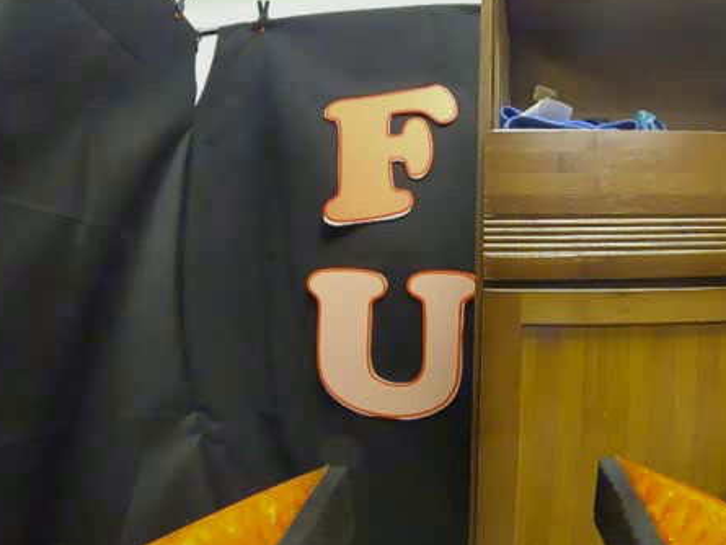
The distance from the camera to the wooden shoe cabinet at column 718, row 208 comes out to 14.0 in.
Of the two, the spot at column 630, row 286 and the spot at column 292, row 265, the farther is the spot at column 292, row 265.
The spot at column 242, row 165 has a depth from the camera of 42.1 in.
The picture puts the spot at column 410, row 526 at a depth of 36.1 in.
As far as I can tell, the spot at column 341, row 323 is 37.3 in from the camera.
